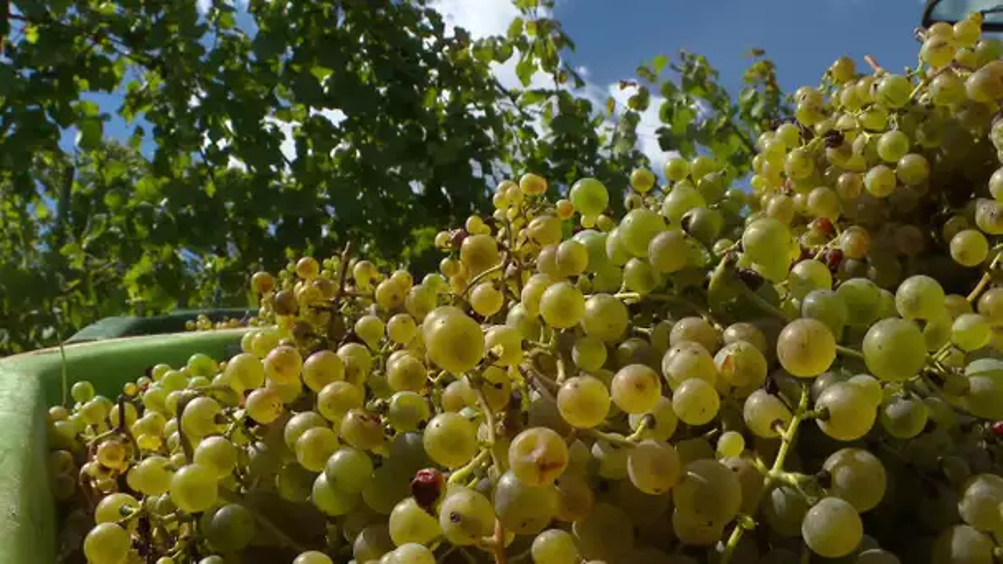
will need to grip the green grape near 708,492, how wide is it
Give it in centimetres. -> approx. 1.4 centimetres
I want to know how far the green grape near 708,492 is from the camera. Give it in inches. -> approx. 11.1 inches
